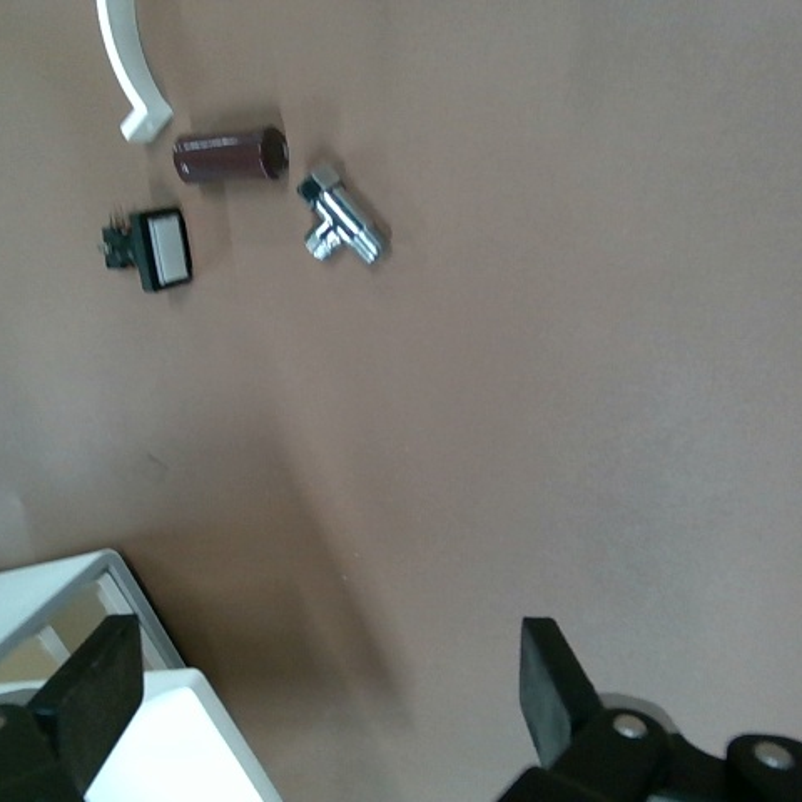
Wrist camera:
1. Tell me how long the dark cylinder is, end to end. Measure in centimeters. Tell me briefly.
The object referred to as the dark cylinder is roughly 6.6cm long.
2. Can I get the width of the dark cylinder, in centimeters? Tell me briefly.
The dark cylinder is roughly 2.4cm across.
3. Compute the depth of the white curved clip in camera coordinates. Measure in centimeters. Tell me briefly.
Seen from the camera, the white curved clip lies at a depth of 38.2cm.
